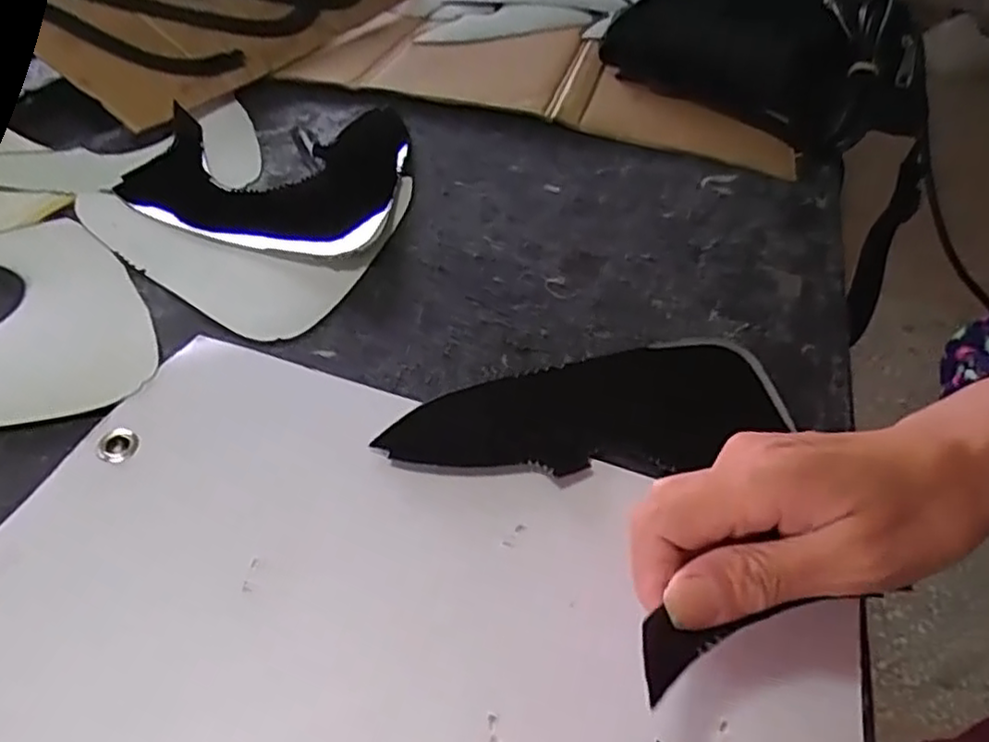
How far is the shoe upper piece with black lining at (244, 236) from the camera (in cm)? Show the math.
Edge pixels: (74, 207), (409, 207)
Actual span: about 21.1 cm
Apparent span = 409 - 74 = 335 px
Focal length: about 690 px
Distance from the camera = focal length * actual span / apparent span = 690 * 21.1 / 335 = 43.5 cm
